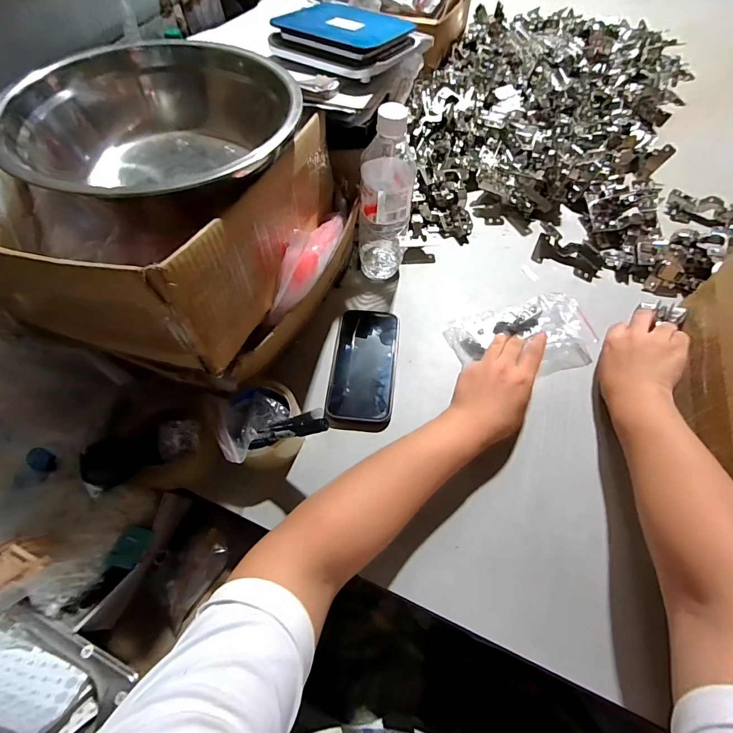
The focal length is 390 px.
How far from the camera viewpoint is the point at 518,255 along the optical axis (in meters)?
0.609

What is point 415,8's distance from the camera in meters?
0.802

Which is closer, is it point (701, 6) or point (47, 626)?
point (47, 626)

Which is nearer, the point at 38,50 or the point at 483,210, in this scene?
the point at 38,50

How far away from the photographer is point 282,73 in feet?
1.191

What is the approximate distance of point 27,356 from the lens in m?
0.391

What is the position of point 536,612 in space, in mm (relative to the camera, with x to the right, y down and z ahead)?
(165, 239, 380)

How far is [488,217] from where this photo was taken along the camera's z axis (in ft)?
2.148

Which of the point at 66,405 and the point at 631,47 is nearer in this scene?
the point at 66,405

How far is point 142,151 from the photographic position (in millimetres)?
411

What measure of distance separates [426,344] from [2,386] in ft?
1.532

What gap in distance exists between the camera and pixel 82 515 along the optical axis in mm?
413

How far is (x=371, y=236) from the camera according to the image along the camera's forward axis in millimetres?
583

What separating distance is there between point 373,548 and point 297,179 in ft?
1.187

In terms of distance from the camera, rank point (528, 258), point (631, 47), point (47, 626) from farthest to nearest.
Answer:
point (631, 47) > point (528, 258) > point (47, 626)

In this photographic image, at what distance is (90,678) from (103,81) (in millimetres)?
555

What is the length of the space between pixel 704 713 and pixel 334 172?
0.590 m

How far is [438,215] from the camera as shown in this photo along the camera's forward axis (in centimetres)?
63.5

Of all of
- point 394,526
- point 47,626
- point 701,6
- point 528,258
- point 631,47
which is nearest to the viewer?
point 394,526

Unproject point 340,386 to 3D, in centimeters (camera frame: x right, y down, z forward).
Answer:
(-3.3, 2.5, 49.3)

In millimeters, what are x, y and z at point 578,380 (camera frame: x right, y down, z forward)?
(269, 18, 496)

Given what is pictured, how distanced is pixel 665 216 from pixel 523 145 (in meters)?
0.260

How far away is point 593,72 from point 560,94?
13.1cm
